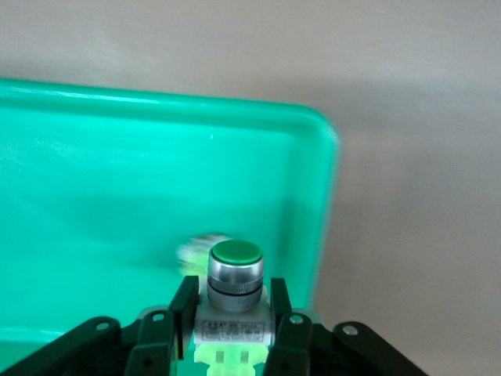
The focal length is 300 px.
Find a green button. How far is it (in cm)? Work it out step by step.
Position in the image: (233, 252)
Endpoints: (212, 252), (261, 252)
Apparent size = 261 − 212 = 49 px
Physical size ≈ 2.4 cm
Distance = focal length × physical size / apparent size = 300 × 2.4 / 49 = 14.7 cm
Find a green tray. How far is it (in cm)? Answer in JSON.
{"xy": [113, 175], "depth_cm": 23.4}
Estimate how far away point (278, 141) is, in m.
0.23
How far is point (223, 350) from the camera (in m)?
0.14
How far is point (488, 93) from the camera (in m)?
0.23
